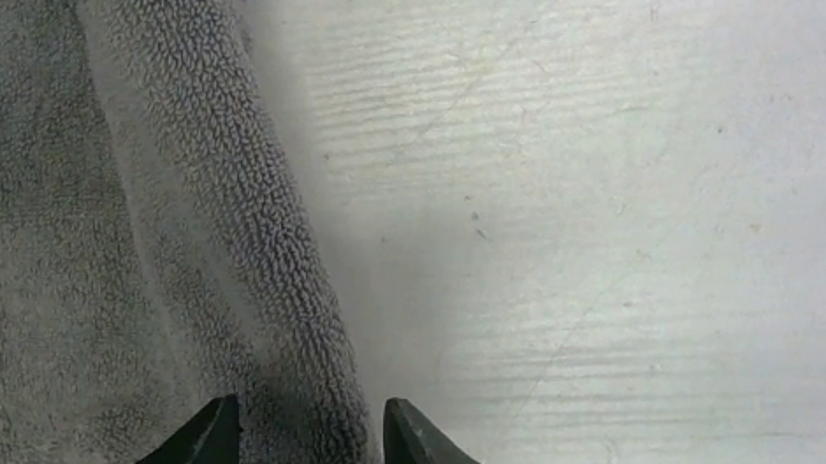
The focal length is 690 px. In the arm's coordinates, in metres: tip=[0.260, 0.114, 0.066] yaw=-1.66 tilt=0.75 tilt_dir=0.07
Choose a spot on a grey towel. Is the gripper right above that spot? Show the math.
Grey towel: at (27, 241)
Where the gripper would land: (323, 393)
Error right in the image ≈ -0.091 m
Error up in the image ≈ 0.037 m
Image right, in the arm's axes = (cos(yaw), sin(yaw)) = (cos(-1.66), sin(-1.66)) = (-0.089, -0.996)
Image up, in the arm's axes = (-sin(yaw), cos(yaw)) = (0.996, -0.089)
Move = error right × image right + error up × image up = -0.091 × (-0.089, -0.996) + 0.037 × (0.996, -0.089) = (0.045, 0.087) m
Goal = tip + move = (0.260, 0.114) + (0.045, 0.087) = (0.305, 0.201) m
Distance to move = √(0.045² + 0.087²) = 0.098 m
Lined up (within 0.02 m)? 0.098 ≥ 0.02, so no
